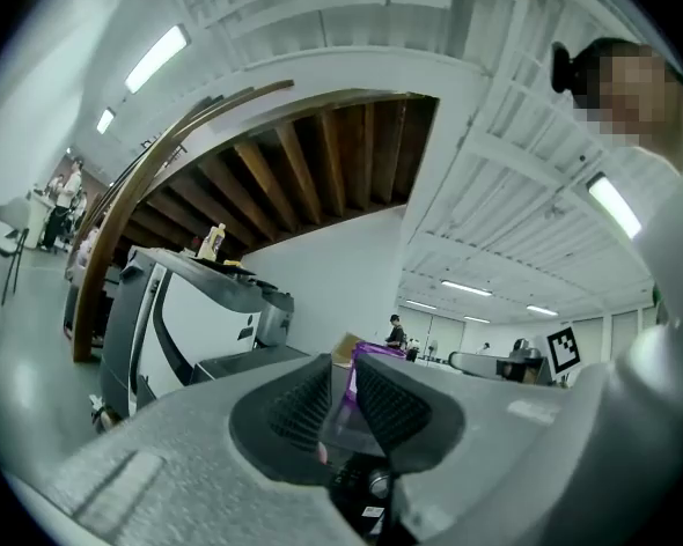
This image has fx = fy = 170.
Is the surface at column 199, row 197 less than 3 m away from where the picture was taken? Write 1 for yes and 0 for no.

1

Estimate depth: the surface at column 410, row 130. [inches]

The depth is 43.3 in.

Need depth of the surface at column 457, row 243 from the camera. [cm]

Looks like 244.8 cm.

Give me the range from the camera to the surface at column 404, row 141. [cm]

Maybe 122.1 cm.

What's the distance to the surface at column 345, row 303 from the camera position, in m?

1.803 m or so.

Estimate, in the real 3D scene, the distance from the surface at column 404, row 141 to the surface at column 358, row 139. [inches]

It's about 18.5 in.

